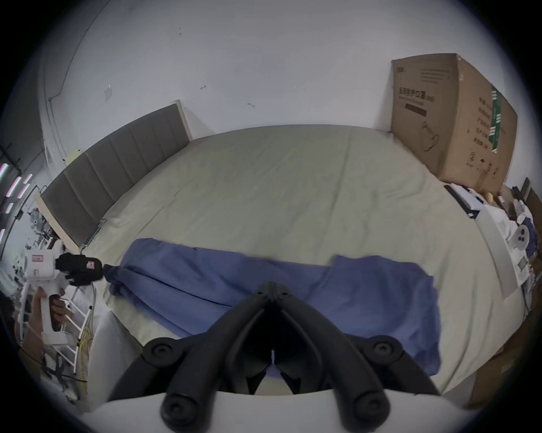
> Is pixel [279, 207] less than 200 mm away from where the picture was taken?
no
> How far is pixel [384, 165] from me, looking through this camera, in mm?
The camera is 435 mm from pixel [384, 165].
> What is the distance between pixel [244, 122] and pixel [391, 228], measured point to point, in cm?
Somewhere around 109.4 cm.
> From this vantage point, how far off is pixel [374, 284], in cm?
Around 19.4 cm.
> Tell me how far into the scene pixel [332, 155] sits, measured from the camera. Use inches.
Roughly 20.3 in.
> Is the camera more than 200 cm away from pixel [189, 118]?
no
